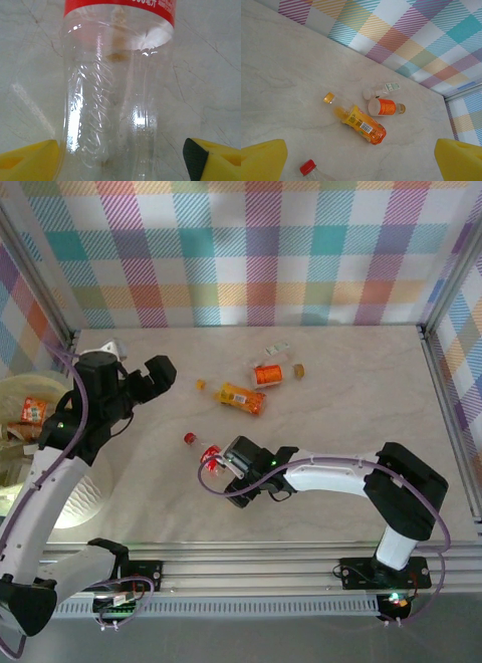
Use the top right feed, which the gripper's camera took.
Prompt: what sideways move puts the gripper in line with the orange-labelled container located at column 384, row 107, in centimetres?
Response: right by 8.0 cm

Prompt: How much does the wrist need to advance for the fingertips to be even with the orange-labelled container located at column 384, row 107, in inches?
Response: 13.2 in

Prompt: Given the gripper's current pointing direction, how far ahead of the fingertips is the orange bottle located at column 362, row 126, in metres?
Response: 0.256 m

